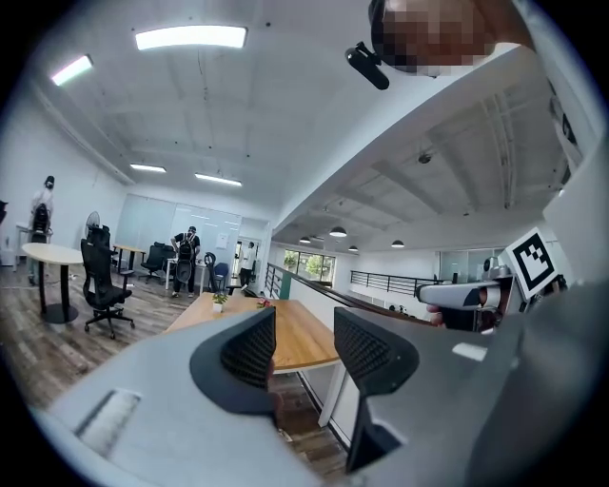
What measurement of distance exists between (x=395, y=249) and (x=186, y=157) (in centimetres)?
866.1

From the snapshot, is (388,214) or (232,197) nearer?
(232,197)

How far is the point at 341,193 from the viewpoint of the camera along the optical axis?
425.6cm

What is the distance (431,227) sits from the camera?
4.680 m

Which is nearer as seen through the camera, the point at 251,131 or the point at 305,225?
the point at 251,131

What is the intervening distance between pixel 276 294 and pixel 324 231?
4.926m

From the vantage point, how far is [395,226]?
6.141m

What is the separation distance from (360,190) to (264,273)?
4.013 m

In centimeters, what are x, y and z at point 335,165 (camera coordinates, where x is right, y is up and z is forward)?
(29.8, 78.2, 140.8)

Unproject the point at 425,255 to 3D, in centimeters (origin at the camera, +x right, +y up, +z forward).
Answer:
(480.4, -68.6, 482.2)

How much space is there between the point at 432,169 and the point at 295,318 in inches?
166.42

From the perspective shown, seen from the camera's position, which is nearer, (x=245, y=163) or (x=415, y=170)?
(x=415, y=170)

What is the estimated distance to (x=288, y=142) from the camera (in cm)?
281.3

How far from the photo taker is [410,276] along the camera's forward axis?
17.098 ft

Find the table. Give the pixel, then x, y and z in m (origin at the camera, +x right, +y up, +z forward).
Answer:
(284, 327), at (-0.150, -0.601, 0.866)

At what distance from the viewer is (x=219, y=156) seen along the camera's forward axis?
3.232 metres

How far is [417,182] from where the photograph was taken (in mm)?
3237

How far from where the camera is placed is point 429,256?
15.343 feet
